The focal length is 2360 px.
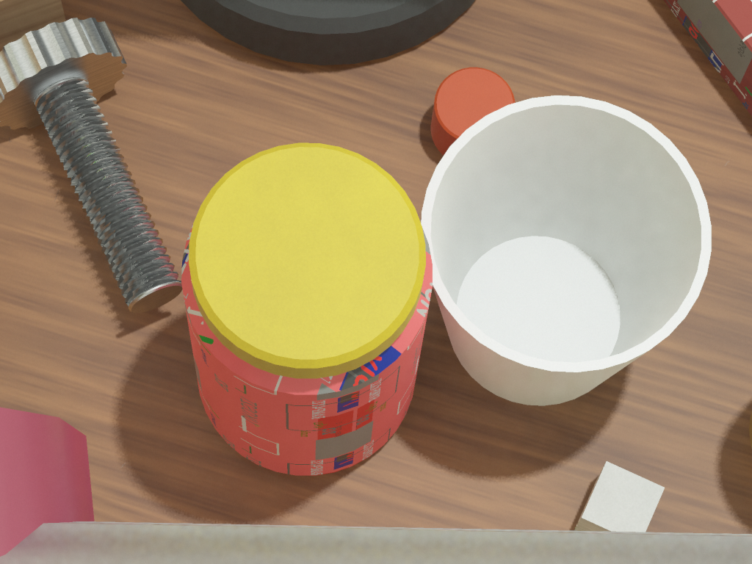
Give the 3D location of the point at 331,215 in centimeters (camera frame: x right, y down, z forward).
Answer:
(-1.3, -1.9, 66.3)

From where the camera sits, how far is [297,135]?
0.810 metres

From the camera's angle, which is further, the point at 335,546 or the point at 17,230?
the point at 17,230

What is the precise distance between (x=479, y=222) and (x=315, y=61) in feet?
0.290

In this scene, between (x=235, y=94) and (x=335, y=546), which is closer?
(x=335, y=546)

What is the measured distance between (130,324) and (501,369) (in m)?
0.139

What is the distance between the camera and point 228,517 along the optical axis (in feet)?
2.524

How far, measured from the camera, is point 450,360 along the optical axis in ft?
2.583

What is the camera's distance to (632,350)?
695mm

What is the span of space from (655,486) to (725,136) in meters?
0.134

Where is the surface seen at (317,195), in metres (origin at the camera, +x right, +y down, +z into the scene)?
(-0.016, -0.024, 0.665)

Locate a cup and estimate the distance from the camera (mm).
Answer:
(562,245), 796 mm

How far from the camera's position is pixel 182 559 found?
556 mm

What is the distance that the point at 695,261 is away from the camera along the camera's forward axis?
708 mm

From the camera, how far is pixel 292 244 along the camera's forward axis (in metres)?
0.660

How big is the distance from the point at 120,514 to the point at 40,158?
12.7 centimetres

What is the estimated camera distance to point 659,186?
730 millimetres

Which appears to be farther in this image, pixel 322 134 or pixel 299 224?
pixel 322 134

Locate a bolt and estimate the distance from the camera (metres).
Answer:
(65,101), 0.776 metres
